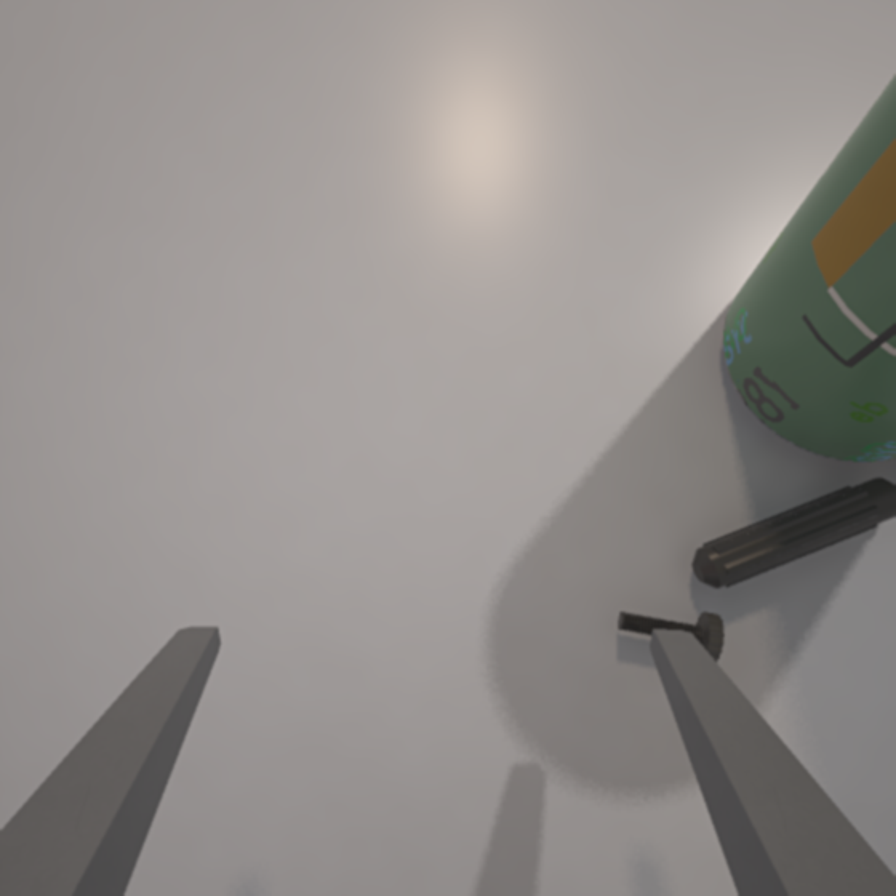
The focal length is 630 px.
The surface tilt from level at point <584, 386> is 0 degrees.
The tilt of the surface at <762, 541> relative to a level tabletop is 8 degrees.
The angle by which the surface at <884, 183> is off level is 90 degrees.
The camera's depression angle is 72 degrees.
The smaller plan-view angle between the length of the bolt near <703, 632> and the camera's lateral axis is 11 degrees.
